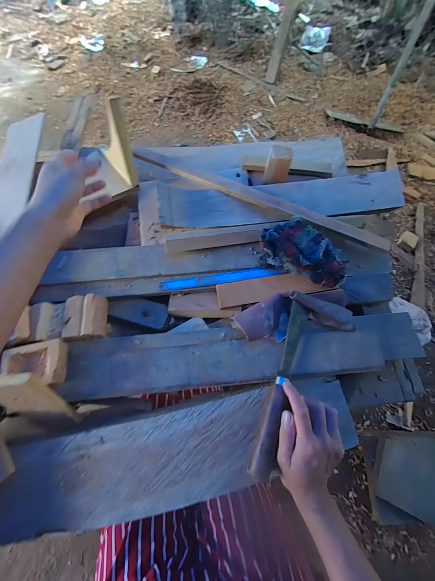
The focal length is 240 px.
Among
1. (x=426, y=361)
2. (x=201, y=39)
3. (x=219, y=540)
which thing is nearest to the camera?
(x=219, y=540)

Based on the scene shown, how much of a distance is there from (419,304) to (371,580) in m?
1.196

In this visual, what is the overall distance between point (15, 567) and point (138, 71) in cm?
266.6

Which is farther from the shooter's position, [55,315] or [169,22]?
[169,22]

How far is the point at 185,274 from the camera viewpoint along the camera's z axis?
45.4cm

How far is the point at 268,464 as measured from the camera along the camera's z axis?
0.335 meters

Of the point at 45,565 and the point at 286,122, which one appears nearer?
the point at 45,565

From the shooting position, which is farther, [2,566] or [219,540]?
[2,566]

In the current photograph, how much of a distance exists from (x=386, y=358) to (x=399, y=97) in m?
2.119

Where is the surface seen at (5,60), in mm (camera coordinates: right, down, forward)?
(-1563, -1695, 1778)

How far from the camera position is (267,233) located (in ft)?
1.381

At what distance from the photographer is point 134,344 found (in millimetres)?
410

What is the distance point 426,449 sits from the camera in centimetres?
83.6

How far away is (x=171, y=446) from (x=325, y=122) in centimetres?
193.7

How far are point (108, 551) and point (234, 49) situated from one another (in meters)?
2.621

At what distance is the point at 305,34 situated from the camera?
1935mm

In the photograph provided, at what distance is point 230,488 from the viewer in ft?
1.129

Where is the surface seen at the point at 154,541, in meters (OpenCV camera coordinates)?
(-0.096, 0.383, 0.370)

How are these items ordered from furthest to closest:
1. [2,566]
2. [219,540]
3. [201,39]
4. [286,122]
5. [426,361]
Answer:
[201,39], [286,122], [426,361], [2,566], [219,540]

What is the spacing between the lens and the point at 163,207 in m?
0.458

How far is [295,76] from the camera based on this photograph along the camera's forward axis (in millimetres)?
1713

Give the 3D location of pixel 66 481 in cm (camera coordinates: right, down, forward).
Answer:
(-21.2, 26.7, 34.0)

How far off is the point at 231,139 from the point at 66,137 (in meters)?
1.188
